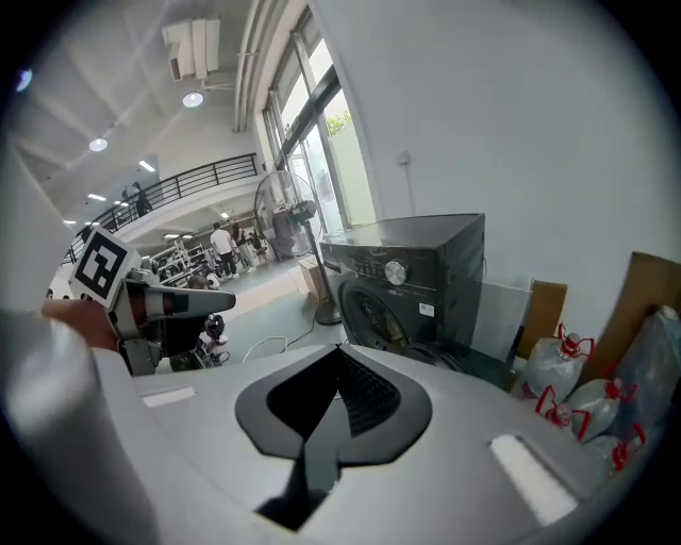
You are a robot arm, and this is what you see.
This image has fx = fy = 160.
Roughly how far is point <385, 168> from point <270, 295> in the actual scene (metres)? The straight-line distance between point <385, 168> and point <270, 295> is 2.37 m.
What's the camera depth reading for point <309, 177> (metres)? The distance from the camera to point <309, 177> is 2.78 m.
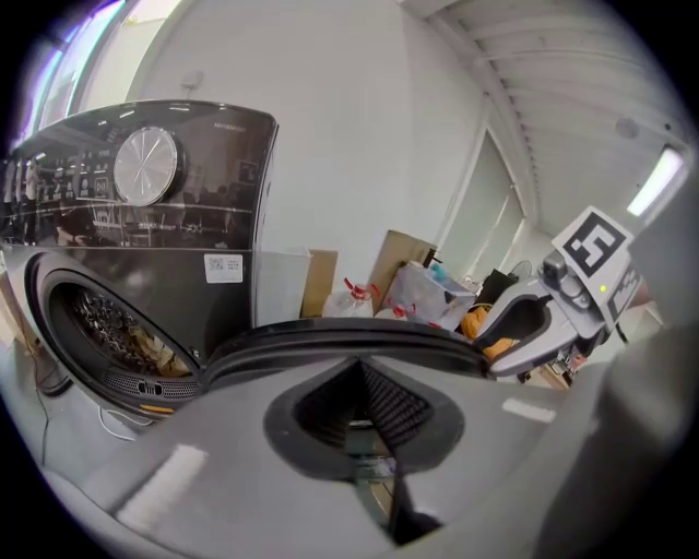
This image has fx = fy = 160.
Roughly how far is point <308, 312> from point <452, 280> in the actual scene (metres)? The straight-line distance between point <308, 312> and point <452, 280> is 1.17 m.
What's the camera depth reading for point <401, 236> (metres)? The distance from the camera to point <401, 236> is 1.19 m.
